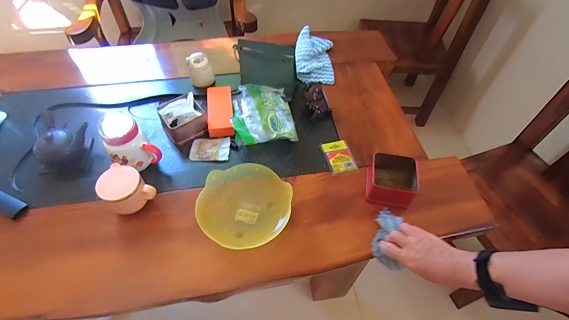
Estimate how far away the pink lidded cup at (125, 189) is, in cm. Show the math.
Opposite edges: (104, 171), (142, 208)
Real span ≈ 10.9 cm
Span in pixels = √((142 - 104)² + (208 - 171)²) = 53 px
Focal length ≈ 320 px
Distance = focal length × real span / span in pixels = 320 × 10.9 / 53 = 65.8 cm
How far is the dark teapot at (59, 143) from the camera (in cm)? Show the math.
Opposite edges: (50, 111), (51, 168)
Real span ≈ 13.3 cm
Span in pixels = √((51 - 50)² + (168 - 111)²) = 57 px
Distance = focal length × real span / span in pixels = 320 × 13.3 / 57 = 74.7 cm
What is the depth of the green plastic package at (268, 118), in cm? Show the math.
Opposite edges: (230, 120), (294, 120)
Real span ≈ 16.2 cm
Span in pixels = 294 - 230 = 64 px
Distance = focal length × real span / span in pixels = 320 × 16.2 / 64 = 81.0 cm
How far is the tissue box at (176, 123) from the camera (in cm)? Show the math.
Opposite edges: (173, 98), (193, 140)
Real span ≈ 11.6 cm
Span in pixels = √((193 - 173)² + (140 - 98)²) = 47 px
Distance = focal length × real span / span in pixels = 320 × 11.6 / 47 = 79.0 cm
